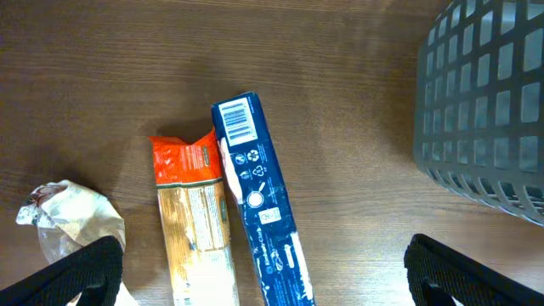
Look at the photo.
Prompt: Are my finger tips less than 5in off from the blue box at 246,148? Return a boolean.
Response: false

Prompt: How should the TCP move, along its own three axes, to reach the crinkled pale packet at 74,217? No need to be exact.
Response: You'd move 23cm to the left, 14cm down and 18cm forward.

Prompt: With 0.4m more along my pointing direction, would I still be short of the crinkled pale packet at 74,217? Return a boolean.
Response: false

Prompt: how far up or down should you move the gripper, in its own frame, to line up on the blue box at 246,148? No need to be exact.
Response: The up/down offset of the blue box at 246,148 from the tool axis, in the gripper's own frame, is 5cm down.

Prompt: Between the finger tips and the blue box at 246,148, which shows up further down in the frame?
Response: The finger tips are further down in the frame.

